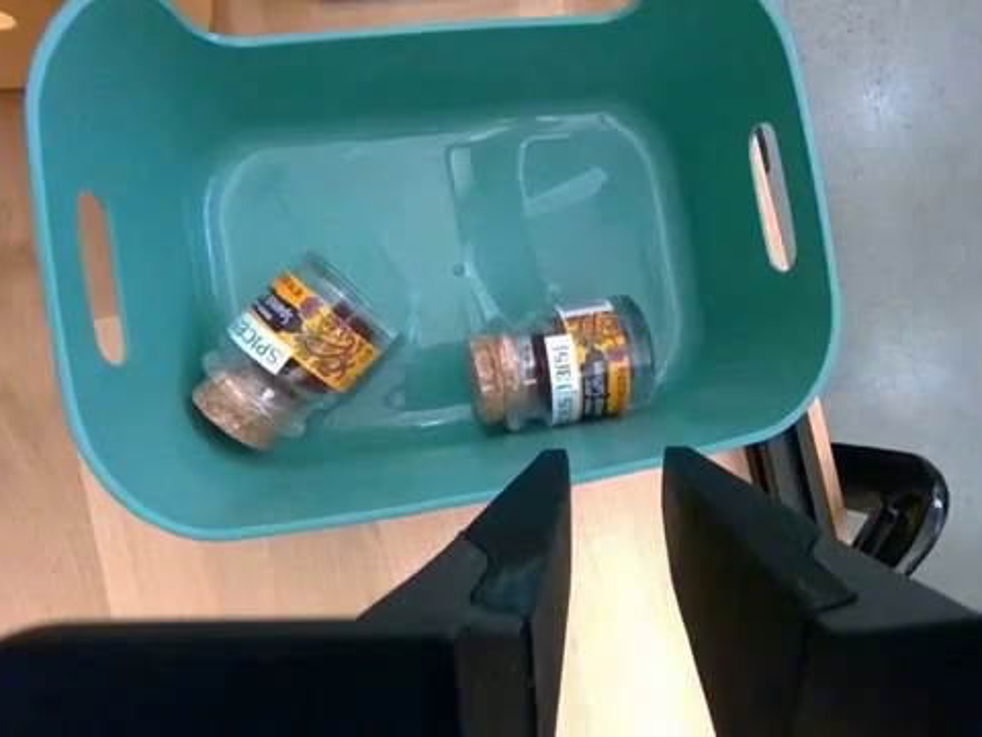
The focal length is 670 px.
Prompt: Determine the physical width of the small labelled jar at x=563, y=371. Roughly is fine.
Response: 0.04 m wide.

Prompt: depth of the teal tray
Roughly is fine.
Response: Approximately 0.26 m.

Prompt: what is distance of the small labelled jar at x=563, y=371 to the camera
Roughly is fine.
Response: 0.22 m from the camera.

